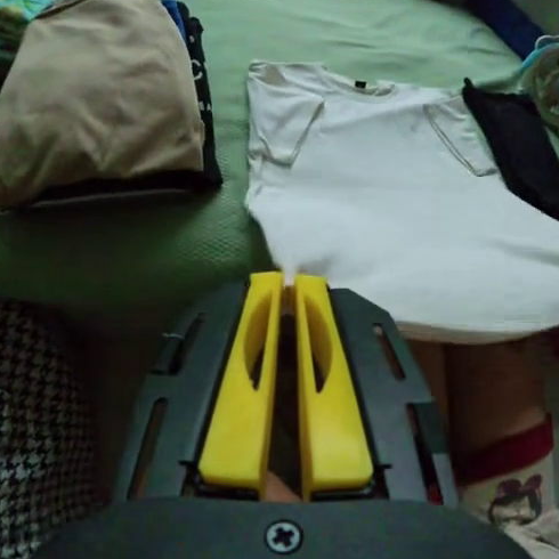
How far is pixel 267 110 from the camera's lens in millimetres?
573

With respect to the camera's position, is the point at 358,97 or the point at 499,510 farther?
the point at 358,97

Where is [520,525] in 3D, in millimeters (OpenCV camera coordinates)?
(378, 383, 317)

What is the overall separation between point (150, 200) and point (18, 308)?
13.48 inches

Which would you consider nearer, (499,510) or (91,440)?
(499,510)

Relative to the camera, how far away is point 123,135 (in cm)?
37.6

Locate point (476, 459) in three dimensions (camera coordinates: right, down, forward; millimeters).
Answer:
(293, 265, 373)

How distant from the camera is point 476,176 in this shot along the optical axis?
0.61m

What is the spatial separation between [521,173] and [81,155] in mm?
886

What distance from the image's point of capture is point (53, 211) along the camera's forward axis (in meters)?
0.43

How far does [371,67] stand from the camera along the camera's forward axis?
2.377 feet

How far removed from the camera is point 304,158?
1.806 ft

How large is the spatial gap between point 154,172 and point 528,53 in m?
1.99

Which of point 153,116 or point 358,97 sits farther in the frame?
point 358,97

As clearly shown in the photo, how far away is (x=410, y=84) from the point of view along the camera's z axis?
0.72 metres

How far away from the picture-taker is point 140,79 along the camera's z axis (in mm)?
389

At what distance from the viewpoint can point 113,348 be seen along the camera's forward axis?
2.780ft

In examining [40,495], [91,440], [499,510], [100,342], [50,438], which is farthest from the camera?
[100,342]

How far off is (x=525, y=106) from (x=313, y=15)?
75.3cm

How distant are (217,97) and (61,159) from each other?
34.8cm

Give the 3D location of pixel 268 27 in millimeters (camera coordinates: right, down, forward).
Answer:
(-36, -698, 732)

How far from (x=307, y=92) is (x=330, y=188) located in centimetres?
26.1

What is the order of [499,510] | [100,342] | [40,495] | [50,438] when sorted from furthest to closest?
1. [100,342]
2. [50,438]
3. [40,495]
4. [499,510]
